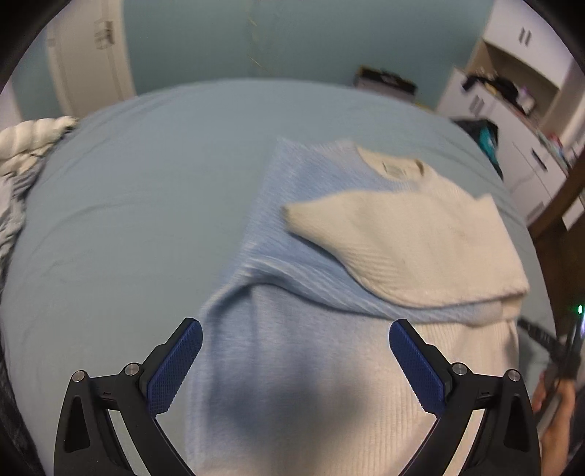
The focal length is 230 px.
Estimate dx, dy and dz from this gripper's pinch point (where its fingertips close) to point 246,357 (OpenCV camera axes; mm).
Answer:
(-47, 64, 64)

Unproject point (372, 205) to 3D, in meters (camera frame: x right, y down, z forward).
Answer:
(0.106, -0.065, 0.297)

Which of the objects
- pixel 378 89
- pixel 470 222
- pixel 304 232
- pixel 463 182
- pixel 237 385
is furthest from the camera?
pixel 378 89

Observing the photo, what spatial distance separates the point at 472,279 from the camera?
10.31 inches

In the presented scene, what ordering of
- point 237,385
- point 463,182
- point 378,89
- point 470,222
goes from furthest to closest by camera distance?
point 378,89 > point 463,182 > point 470,222 > point 237,385

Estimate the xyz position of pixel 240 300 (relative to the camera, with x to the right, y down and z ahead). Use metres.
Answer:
(-0.056, 0.048, 0.220)

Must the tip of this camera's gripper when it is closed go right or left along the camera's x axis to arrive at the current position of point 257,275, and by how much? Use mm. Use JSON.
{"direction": "left", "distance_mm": 38}

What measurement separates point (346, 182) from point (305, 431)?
0.320 m

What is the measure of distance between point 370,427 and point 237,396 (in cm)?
13.4

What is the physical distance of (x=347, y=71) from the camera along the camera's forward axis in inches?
44.45

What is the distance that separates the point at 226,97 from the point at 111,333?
0.563 m

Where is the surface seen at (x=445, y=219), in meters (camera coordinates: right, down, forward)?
(0.249, -0.055, 0.314)

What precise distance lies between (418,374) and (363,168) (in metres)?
0.338

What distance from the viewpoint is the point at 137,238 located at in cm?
24.9

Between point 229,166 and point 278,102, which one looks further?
point 278,102

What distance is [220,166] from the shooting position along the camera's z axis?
325 millimetres

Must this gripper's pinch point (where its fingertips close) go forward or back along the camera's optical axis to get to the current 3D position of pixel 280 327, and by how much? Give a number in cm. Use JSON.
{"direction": "forward", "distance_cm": 7.6}

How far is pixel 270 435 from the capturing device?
0.157 metres

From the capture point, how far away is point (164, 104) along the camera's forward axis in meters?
0.439

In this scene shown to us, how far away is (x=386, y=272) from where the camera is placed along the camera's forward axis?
0.828ft

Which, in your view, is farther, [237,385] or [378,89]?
[378,89]

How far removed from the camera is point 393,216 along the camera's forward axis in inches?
11.61

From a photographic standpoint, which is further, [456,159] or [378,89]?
[378,89]

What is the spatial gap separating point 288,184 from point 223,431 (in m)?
0.295

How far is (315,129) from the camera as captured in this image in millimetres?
411

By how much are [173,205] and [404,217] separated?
329 millimetres

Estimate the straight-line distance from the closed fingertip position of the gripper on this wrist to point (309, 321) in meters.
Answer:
0.091
